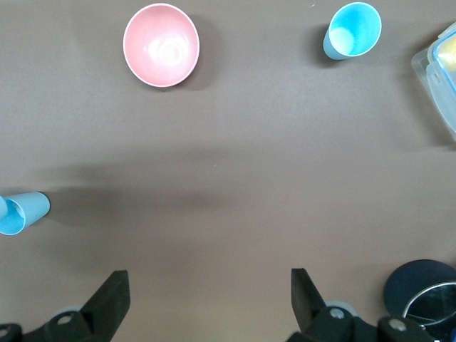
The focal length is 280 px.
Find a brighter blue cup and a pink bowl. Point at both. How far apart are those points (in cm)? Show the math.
Brighter blue cup: pixel (353, 31), depth ≈ 47.1 cm
Pink bowl: pixel (160, 37), depth ≈ 50.1 cm
Offset in the image plane ≈ 34.0 cm
Depth offset = 50.1 - 47.1 = 3.0 cm
Distance = √(offset in the image plane² + depth offset²) = √(34.0² + 3.0²) = 34.1 cm
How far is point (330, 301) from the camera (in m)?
0.59
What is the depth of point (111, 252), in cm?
61.7
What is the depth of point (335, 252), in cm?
57.0
